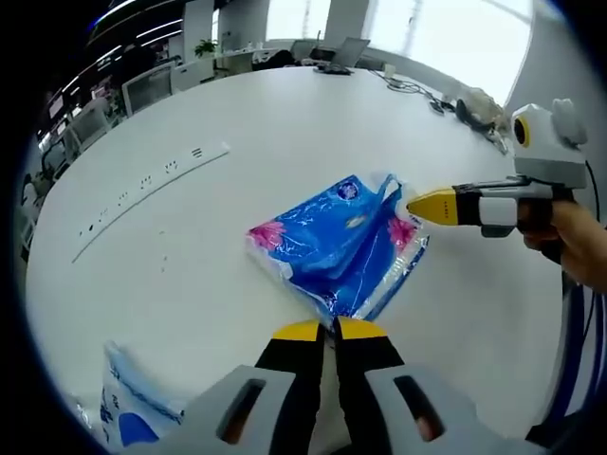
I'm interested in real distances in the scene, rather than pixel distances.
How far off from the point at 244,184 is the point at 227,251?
0.080m

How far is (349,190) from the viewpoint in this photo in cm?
19.0

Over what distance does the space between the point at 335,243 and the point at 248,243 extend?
65 mm

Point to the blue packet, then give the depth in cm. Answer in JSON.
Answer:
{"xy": [332, 239], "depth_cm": 15.1}

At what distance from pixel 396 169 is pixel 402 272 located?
152mm

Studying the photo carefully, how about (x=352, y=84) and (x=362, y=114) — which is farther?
(x=352, y=84)

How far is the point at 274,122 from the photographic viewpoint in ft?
0.922

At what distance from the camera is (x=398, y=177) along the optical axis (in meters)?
0.233

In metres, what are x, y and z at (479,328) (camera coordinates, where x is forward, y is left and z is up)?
(0.130, -0.148, -0.090)

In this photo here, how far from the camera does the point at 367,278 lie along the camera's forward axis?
140 millimetres

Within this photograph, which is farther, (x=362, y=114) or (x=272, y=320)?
(x=362, y=114)

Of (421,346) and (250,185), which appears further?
(250,185)

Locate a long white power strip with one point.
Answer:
(148, 187)

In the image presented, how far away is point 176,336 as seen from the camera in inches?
4.02

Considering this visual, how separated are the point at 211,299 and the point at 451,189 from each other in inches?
8.09

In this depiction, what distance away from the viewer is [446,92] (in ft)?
2.324

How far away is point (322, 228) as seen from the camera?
0.517 feet

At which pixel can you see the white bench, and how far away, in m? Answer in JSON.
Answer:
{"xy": [285, 122], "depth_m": 0.284}

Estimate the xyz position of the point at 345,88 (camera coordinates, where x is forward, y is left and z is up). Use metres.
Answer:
(0.470, -0.066, 0.420)

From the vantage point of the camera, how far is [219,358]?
0.102 m
